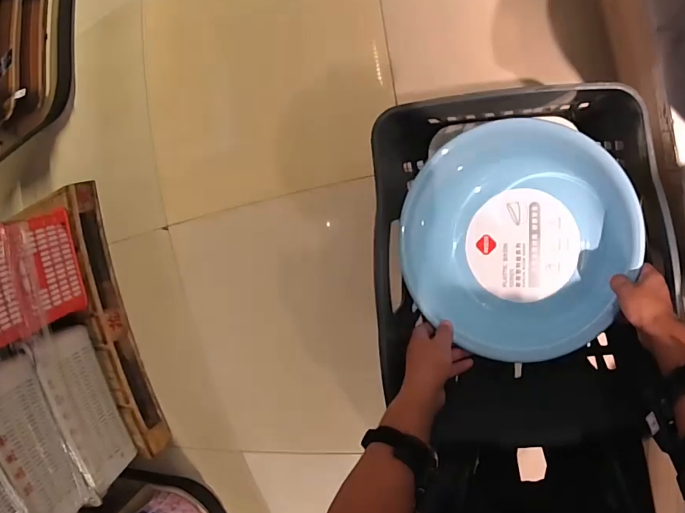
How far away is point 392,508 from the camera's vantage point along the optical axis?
40.0cm

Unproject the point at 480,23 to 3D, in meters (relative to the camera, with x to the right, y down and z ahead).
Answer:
(0.292, -0.554, 0.990)

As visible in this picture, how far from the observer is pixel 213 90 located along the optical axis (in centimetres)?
126.1

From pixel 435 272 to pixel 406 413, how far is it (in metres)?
0.229

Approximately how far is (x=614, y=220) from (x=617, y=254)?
5.1cm

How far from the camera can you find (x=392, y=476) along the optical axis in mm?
419

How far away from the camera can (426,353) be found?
54.4cm

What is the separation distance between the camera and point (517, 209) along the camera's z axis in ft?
2.224

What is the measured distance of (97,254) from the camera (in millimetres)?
1521

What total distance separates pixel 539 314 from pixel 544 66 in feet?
2.109

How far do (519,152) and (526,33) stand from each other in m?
0.498

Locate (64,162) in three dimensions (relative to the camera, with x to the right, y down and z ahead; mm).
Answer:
(-1054, -339, 1517)

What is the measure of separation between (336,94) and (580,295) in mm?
780

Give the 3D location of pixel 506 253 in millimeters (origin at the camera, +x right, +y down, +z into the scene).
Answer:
(243, -6, 677)

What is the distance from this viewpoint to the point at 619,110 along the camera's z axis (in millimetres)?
585

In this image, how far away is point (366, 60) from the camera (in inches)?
43.23

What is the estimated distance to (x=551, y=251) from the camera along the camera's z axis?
2.124ft
